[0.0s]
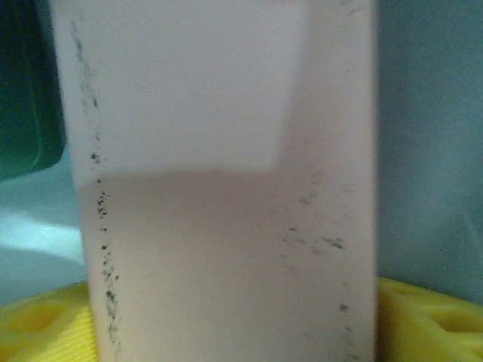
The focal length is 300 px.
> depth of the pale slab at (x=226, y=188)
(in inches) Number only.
2.6
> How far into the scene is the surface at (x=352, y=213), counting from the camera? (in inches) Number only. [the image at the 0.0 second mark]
2.5
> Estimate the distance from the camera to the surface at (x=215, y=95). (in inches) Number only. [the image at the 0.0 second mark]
2.6
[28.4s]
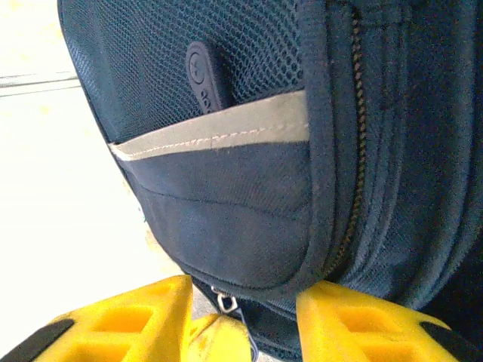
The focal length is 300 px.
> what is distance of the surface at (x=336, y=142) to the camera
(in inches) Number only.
2.4
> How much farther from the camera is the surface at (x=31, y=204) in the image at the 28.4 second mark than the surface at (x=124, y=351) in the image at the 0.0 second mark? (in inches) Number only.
20.1
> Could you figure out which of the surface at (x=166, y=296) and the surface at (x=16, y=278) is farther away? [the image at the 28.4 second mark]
surface at (x=16, y=278)
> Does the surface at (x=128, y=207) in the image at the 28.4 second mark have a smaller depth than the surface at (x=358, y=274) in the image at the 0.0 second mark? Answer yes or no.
No
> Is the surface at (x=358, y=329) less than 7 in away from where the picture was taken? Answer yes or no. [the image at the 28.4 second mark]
Yes
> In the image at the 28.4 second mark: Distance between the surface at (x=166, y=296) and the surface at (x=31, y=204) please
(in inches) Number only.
25.4
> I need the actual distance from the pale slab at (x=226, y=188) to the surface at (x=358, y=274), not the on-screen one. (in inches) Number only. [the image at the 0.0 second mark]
1.4
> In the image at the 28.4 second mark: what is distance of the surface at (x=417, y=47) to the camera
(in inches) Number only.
2.3
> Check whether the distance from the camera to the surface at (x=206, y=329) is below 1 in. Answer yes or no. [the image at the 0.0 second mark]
No
